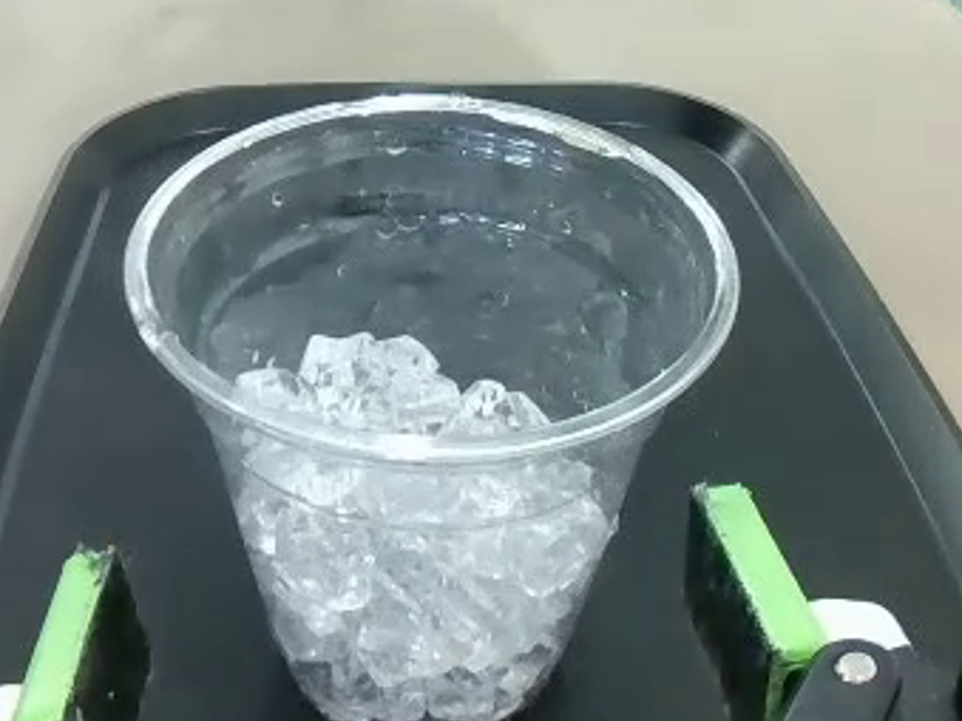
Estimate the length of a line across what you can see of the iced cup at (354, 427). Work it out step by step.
Real size ≈ 10.3 cm
Edges: (264, 601), (521, 108)
Size in pixels = √((521 - 264)² + (601 - 108)²) = 556 px
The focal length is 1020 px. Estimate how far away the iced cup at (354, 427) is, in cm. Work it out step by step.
Distance = focal length · real size / size in pixels = 1020 · 10.3 / 556 = 18.9 cm
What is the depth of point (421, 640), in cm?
16.7
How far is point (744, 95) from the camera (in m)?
0.438
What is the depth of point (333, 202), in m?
0.188
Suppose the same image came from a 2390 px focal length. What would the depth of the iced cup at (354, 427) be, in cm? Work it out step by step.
Distance = focal length · real size / size in pixels = 2390 · 10.3 / 556 = 44.3 cm
